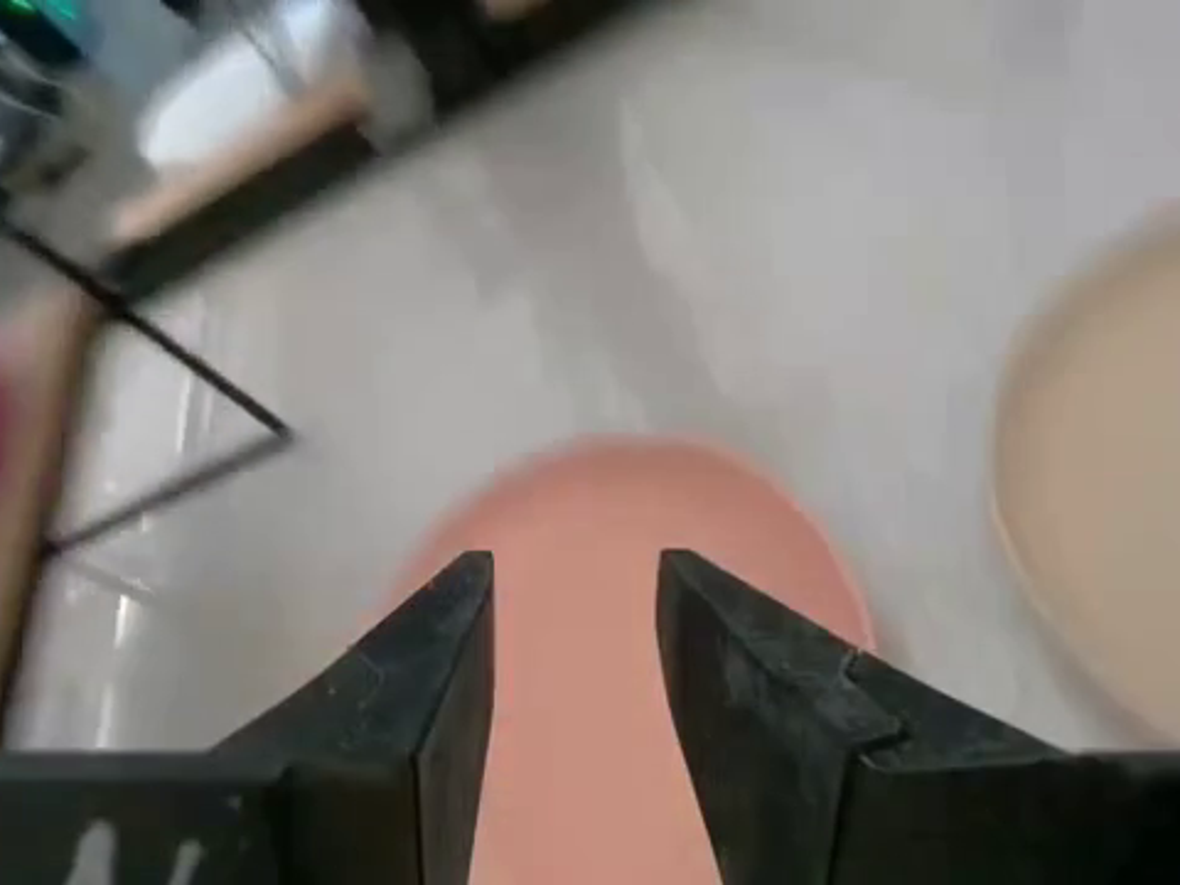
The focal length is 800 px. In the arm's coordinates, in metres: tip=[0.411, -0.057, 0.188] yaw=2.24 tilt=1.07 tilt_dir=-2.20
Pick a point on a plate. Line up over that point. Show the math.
Plate: at (574, 532)
Spot straight below the gripper: (833, 850)
Error right in the picture ≈ -0.074 m
Error up in the picture ≈ 0.126 m
Picture right, in the arm's axes = (cos(yaw), sin(yaw)) = (cos(2.24), sin(2.24)) = (-0.620, 0.784)
Picture up, in the arm's axes = (-sin(yaw), cos(yaw)) = (-0.784, -0.620)
Move = error right × picture right + error up × picture up = -0.074 × (-0.620, 0.784) + 0.126 × (-0.784, -0.620) = (-0.053, -0.136) m
New position = tip + move = (0.411, -0.057) + (-0.053, -0.136) = (0.358, -0.193) m
Length of the move = √((-0.053)² + (-0.136)²) = 0.146 m
Lined up to begin with (within 0.02 m)? 0.146 ≥ 0.02, so no
